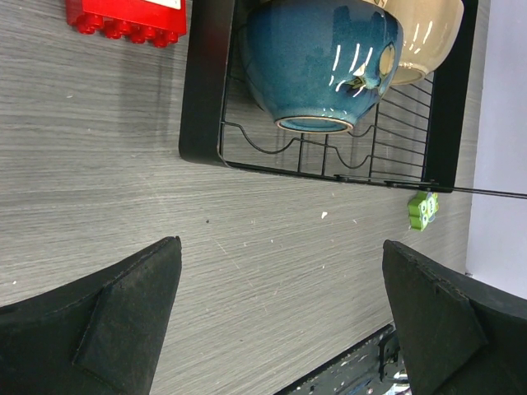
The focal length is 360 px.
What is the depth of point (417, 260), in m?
0.110
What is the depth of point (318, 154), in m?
0.391
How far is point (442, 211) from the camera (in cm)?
66.5
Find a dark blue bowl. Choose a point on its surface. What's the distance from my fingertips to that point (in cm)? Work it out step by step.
Where the fingertips would meet: pixel (280, 242), depth: about 14.9 cm
Dark blue bowl: pixel (319, 44), depth: about 21.6 cm
Forward = object depth - fingertip depth = 21.6 - 14.9 = 6.7 cm
Right of the fingertips: about 2.2 cm
Down from the fingertips: about -11.2 cm
Distance = sqrt(forward^2 + right^2 + down^2) = sqrt(6.7^2 + 2.2^2 + (-11.2)^2) = 13.2 cm
